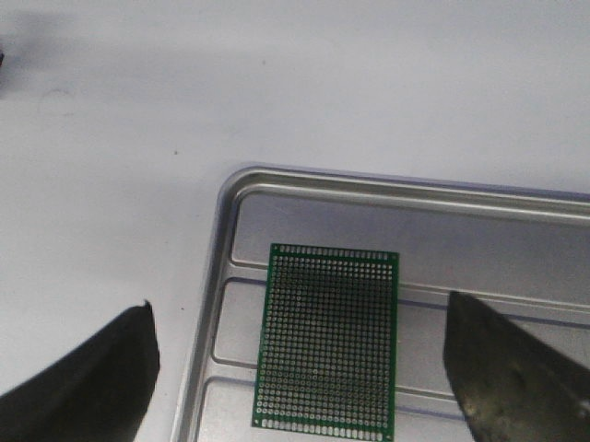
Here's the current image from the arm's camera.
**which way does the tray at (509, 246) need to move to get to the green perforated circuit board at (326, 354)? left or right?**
left

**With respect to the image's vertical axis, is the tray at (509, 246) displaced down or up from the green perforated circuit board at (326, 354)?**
up

